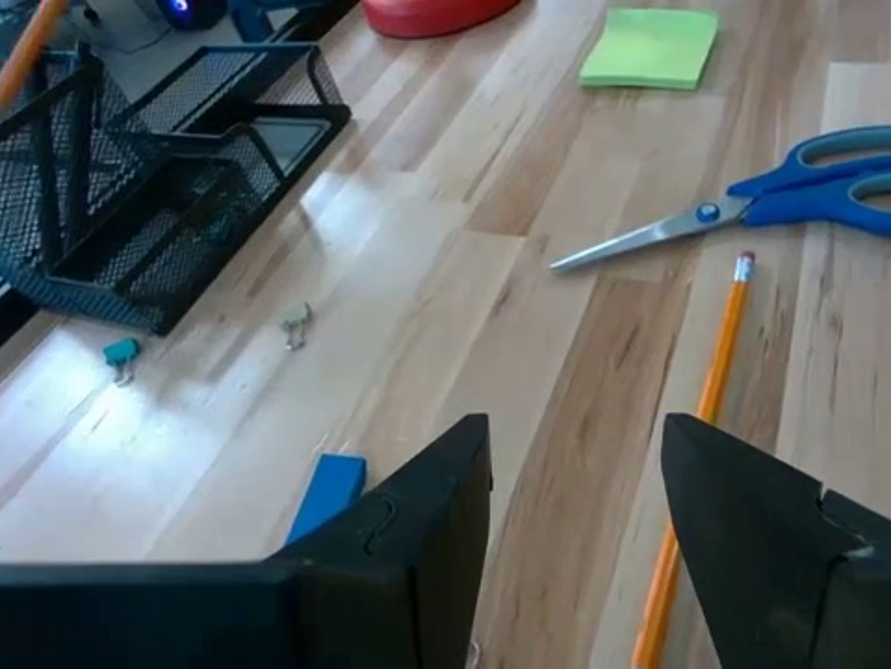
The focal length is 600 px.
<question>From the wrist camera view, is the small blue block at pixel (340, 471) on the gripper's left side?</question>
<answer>Yes.</answer>
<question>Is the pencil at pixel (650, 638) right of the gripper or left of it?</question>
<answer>right</answer>
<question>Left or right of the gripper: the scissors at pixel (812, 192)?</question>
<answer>right</answer>
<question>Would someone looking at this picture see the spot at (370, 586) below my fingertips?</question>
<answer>Yes.</answer>
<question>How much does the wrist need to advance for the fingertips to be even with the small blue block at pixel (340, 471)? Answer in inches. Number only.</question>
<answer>4.4</answer>
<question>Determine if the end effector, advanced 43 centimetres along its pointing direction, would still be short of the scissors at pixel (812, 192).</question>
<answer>No.</answer>
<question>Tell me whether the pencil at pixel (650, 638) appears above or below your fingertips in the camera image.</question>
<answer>Below.</answer>
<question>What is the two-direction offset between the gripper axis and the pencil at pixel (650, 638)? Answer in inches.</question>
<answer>right: 1.0, down: 3.7</answer>
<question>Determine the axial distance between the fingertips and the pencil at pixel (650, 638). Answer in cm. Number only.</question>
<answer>4.6</answer>
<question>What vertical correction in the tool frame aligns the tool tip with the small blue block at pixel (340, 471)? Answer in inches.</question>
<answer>down: 3.0</answer>
